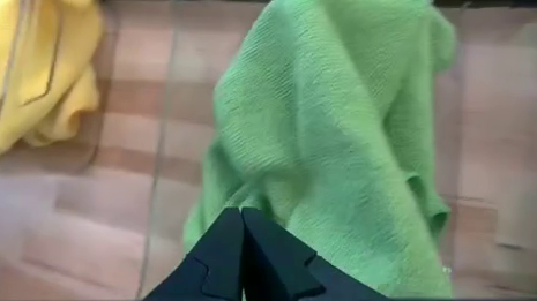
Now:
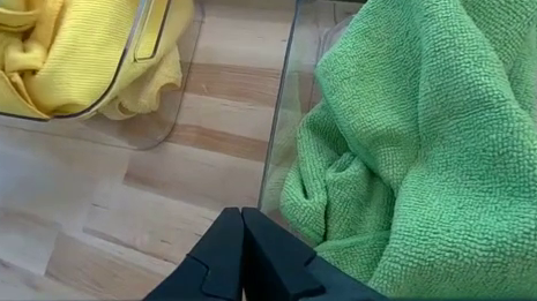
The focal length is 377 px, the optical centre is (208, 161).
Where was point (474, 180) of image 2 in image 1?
[344, 225]
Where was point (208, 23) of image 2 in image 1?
[124, 35]
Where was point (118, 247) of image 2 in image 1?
[54, 275]
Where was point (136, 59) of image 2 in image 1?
[24, 102]
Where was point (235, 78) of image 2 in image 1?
[153, 95]
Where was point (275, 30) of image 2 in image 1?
[191, 39]
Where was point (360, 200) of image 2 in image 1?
hidden
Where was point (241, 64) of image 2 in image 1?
[159, 78]
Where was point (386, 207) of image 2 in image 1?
hidden
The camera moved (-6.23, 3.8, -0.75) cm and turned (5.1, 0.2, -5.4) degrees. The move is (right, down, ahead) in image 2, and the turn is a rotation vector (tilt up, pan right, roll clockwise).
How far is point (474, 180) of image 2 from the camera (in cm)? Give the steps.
Match in image 1: (344, 225)
Lens distortion: small
With the camera's turn undone = (344, 225) rotated by (-5.1, -0.2, 5.4) degrees = (337, 273)
Parallax in x = 337 - 474 = -137 px
Pixels from centre = 337 - 208 = 129 px
Depth = (focal length * move right - pixels from centre * move ahead) / parallax = (377 * (-6.23) - 129 * (-0.75)) / (-137) = (-2348.71 - (-96.75)) / (-137) = -2251.96 / (-137) = 16.4 cm
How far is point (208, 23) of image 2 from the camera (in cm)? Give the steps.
Match in image 1: (124, 35)
Lens distortion: small
With the camera's turn undone = (124, 35) rotated by (-5.1, -0.2, 5.4) degrees = (135, 64)
Parallax in x = 135 - 208 = -73 px
Pixels from centre = 135 - 208 = -73 px
Depth = (focal length * move right - pixels from centre * move ahead) / parallax = (377 * (-6.23) - (-73) * (-0.75)) / (-73) = (-2348.71 - 54.75) / (-73) = -2403.46 / (-73) = 32.9 cm
